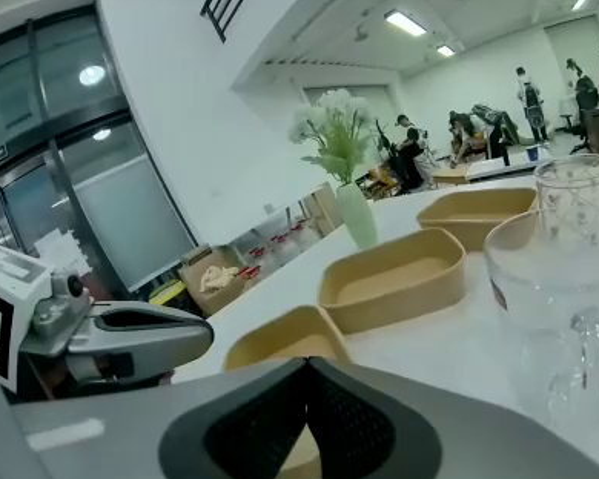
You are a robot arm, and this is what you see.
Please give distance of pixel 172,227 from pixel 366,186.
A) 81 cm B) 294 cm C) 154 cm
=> B)
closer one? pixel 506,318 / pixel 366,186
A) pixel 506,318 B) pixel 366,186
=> A)
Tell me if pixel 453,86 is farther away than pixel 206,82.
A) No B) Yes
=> B)
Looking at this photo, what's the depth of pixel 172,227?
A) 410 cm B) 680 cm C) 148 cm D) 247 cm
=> D)
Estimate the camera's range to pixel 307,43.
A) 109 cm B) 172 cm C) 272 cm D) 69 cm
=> C)
